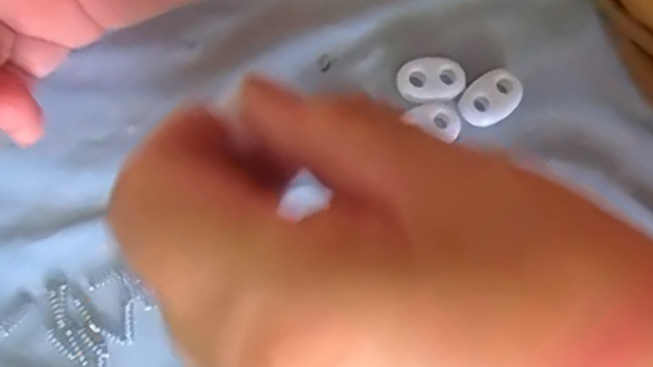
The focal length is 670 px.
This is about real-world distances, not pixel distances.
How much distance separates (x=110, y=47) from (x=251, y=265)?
14.2 centimetres

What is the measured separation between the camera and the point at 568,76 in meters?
0.231

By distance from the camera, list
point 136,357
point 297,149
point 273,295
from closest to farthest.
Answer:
point 273,295, point 297,149, point 136,357

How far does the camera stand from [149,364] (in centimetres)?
20.0

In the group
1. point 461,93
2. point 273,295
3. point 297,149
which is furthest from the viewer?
point 461,93

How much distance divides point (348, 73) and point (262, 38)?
3.2 centimetres

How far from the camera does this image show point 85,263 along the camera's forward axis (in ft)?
0.668

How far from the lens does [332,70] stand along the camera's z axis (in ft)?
0.738

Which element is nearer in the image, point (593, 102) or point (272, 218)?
point (272, 218)

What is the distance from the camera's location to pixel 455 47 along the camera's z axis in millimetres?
230

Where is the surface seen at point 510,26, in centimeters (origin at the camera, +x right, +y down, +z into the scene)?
(6.3, -5.4, 23.3)

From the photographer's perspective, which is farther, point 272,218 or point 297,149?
point 297,149

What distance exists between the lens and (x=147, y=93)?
0.710ft

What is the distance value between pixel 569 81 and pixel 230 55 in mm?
114

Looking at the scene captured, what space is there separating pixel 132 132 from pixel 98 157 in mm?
13

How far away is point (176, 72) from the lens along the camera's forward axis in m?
0.218

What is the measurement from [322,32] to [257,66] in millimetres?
25

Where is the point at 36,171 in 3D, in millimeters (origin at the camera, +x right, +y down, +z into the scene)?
(-92, -4, 208)

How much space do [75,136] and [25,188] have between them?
22mm

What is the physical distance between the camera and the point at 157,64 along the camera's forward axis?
0.218 metres

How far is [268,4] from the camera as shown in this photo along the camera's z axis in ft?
0.747

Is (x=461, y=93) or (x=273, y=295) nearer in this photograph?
(x=273, y=295)

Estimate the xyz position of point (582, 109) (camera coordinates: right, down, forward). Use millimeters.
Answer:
(85, -25, 229)
